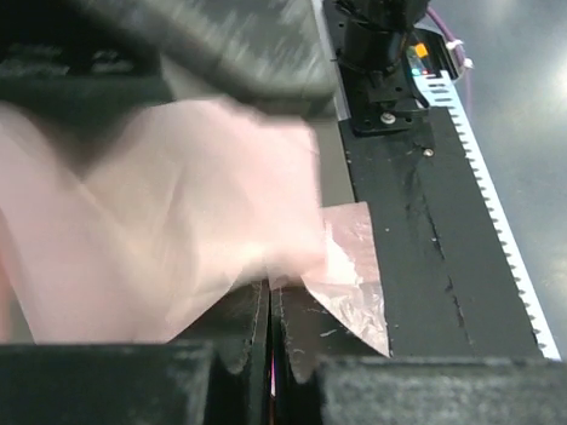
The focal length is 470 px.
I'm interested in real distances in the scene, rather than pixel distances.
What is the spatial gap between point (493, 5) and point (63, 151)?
59.5 cm

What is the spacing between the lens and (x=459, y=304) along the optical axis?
1.253 ft

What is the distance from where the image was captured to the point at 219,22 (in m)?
0.053

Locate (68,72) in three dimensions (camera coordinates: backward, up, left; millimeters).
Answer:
(-118, 36, 55)

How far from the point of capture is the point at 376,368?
3.4cm

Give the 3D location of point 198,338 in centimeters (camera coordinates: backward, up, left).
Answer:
(-8.1, -2.2, 1.5)

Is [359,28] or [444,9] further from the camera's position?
[444,9]

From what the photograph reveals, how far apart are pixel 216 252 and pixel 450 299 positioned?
1.035 ft

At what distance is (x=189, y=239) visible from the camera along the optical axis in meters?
0.112

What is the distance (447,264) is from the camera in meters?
0.398

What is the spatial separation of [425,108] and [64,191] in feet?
1.397

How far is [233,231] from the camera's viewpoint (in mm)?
118

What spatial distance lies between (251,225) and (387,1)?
1.095 ft

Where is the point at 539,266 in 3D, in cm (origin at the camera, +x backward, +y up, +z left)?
(-40.1, -4.6, -21.4)

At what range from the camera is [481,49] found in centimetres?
52.6

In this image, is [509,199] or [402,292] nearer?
[402,292]

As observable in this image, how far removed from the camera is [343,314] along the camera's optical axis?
376mm

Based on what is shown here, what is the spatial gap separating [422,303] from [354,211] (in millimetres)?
96

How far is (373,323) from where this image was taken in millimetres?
373

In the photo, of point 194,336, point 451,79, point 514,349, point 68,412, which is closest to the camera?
point 68,412

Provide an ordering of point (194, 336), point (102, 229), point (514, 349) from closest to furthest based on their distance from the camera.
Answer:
point (194, 336) → point (102, 229) → point (514, 349)

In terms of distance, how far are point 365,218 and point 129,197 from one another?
0.325m

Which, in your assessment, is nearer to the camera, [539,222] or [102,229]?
[102,229]
